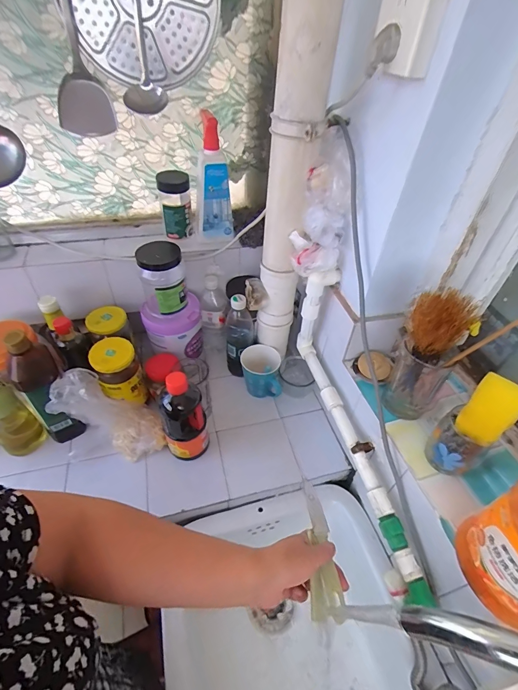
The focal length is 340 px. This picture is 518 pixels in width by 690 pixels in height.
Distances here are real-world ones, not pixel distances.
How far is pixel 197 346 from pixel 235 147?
437mm

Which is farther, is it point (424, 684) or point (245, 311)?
point (245, 311)

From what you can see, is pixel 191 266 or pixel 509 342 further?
pixel 191 266

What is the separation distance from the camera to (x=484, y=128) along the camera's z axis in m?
0.425

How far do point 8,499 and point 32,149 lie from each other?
0.652 m

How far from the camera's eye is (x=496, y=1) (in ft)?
1.077

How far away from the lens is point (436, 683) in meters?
0.500

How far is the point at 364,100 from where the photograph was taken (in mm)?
492

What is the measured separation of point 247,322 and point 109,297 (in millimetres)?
344

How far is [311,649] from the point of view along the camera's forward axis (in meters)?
0.658

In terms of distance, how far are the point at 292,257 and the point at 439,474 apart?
0.430m

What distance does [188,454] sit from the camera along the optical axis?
68.8 centimetres

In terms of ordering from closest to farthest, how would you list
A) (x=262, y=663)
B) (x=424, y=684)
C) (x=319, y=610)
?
(x=319, y=610)
(x=424, y=684)
(x=262, y=663)

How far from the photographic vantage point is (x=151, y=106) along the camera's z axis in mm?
586

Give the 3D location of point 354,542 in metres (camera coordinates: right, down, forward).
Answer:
(0.189, 0.390, 0.676)

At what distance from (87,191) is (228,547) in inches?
28.18

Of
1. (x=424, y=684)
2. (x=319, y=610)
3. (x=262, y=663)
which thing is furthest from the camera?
(x=262, y=663)

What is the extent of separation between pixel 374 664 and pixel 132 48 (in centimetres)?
114.7

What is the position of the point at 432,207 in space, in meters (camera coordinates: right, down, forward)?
(0.246, -0.196, 0.488)

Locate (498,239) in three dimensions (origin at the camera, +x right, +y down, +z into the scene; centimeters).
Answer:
(33.8, -14.9, 48.4)

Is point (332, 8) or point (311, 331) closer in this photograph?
point (332, 8)

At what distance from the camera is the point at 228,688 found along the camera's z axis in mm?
637

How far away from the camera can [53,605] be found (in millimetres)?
261
